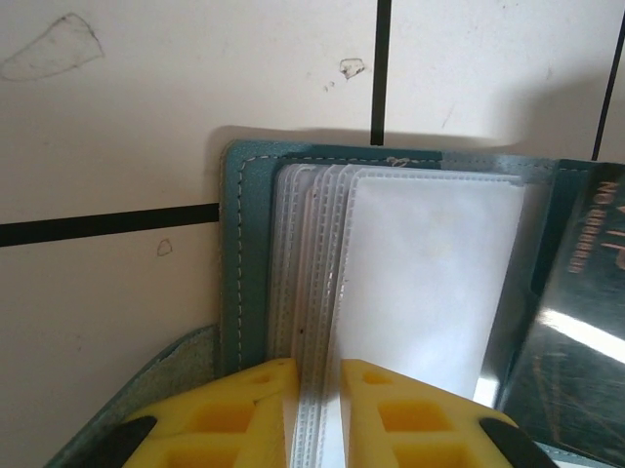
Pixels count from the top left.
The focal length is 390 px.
depth reading for the dark glossy card:
0.106 meters
depth at the white rectangular card seen at (430, 283):
0.097 meters
